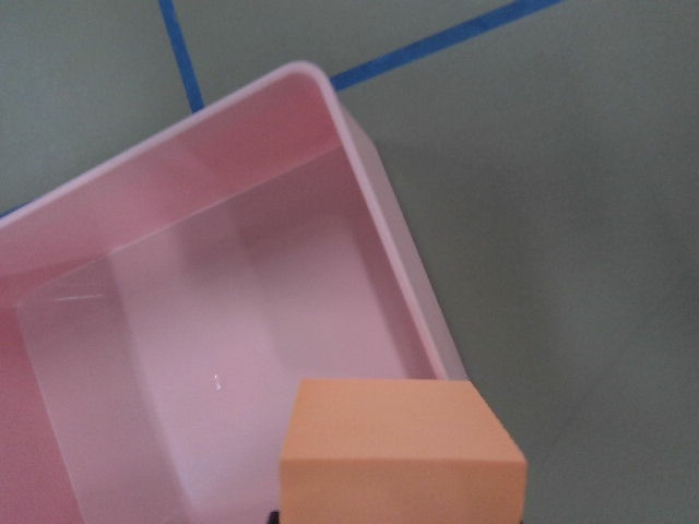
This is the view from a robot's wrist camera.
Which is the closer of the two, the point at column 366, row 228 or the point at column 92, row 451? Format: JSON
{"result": "point at column 366, row 228"}
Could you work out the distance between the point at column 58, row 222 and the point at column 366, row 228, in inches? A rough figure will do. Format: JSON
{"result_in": 7}
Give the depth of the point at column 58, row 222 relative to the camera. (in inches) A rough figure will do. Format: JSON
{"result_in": 11}
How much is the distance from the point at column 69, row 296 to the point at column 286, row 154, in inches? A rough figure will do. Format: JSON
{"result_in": 8}
